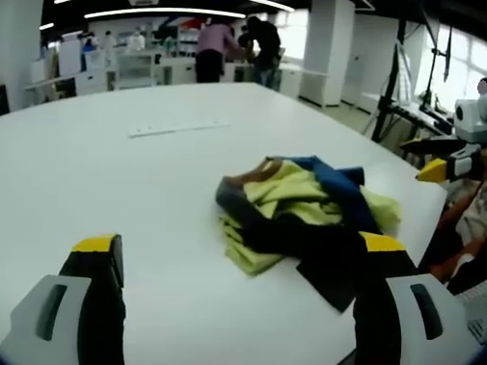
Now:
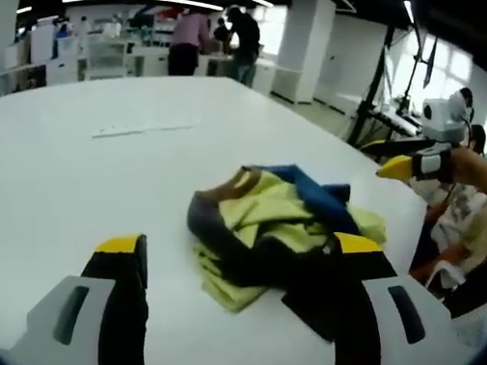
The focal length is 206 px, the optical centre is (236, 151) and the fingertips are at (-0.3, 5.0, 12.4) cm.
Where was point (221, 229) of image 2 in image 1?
[244, 204]
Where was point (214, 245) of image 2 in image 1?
[238, 217]
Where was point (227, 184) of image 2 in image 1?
[252, 171]
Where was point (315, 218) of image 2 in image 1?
[331, 198]
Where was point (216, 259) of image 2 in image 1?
[239, 227]
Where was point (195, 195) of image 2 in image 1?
[223, 179]
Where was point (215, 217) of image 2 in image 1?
[240, 194]
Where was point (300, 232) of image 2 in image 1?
[316, 210]
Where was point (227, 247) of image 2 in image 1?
[248, 219]
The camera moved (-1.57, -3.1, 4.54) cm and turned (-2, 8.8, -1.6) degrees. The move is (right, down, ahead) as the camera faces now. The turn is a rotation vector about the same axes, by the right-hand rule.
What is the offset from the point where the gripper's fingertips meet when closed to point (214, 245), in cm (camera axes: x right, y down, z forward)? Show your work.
Same point in image 1: (238, 217)
Lens distortion: too large to triangulate
Estimated depth ~ 20.1 cm
Right of the camera ~ -2.3 cm
Down from the camera ~ 10.0 cm
From the fingertips = (right, down, depth) - fingertips = (-2.3, 10.0, 20.1) - (-0.3, 5.0, 12.4) = (-2.0, 5.0, 7.7) cm
Is that point where the fingertips would close? no
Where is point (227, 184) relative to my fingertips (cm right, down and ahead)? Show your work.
Same point in image 1: (252, 171)
Lens distortion: small
With the camera's turn undone = (252, 171) rotated by (2, -8.8, 1.6) degrees = (220, 164)
Parallax in y = 164 - 184 = -20 px
Pixels from centre = 164 - 151 = 13 px
Depth = (focal length * move down - pixels from centre * move ahead) / parallax = (206 * (-3.1) - 13 * 4.54) / (-20) = (-638.6 - 59.02) / (-20) = -697.62 / (-20) = 34.9 cm
Right of the camera ~ -1.7 cm
Down from the camera ~ 5.6 cm
From the fingertips = (right, down, depth) - fingertips = (-1.7, 5.6, 34.9) - (-0.3, 5.0, 12.4) = (-1.4, 0.6, 22.5) cm
Is that point where the fingertips would close? no
